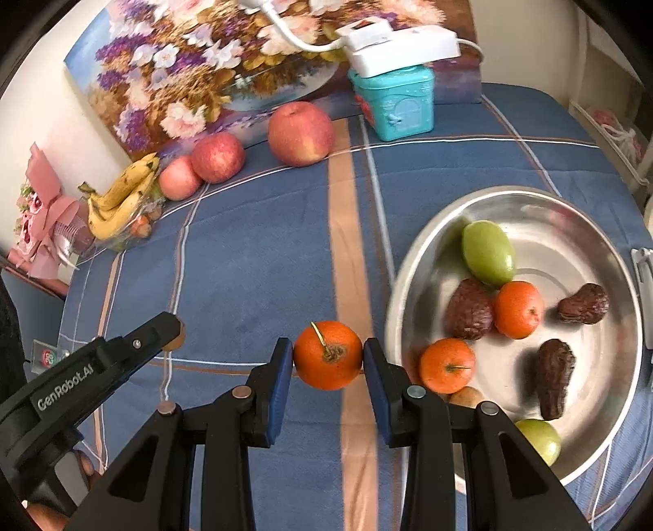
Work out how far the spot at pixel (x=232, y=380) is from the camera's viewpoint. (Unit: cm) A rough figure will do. About 19 cm.
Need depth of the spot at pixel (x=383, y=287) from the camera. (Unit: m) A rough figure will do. About 0.18 m.
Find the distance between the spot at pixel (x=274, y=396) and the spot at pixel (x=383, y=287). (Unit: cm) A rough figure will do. About 13 cm.
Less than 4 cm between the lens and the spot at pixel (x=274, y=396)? No.
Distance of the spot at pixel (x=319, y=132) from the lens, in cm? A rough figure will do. About 23 cm.
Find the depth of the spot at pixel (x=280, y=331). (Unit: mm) About 196 mm.
